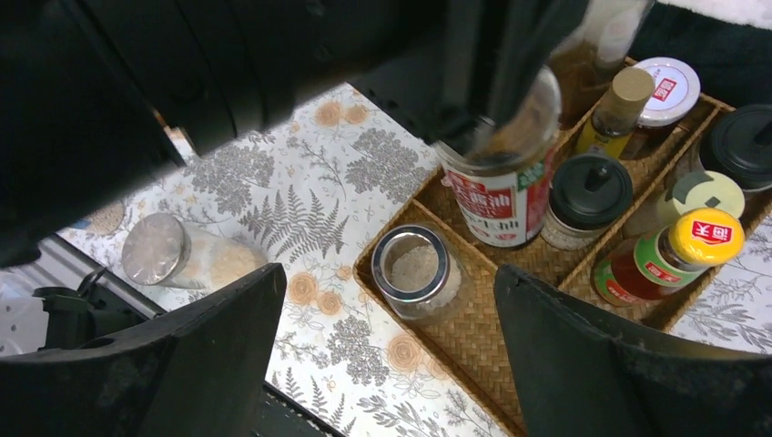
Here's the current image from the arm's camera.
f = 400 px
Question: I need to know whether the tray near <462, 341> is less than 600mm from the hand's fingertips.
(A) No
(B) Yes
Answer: B

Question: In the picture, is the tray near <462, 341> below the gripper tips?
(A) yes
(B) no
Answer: A

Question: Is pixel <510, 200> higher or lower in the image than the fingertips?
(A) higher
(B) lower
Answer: A

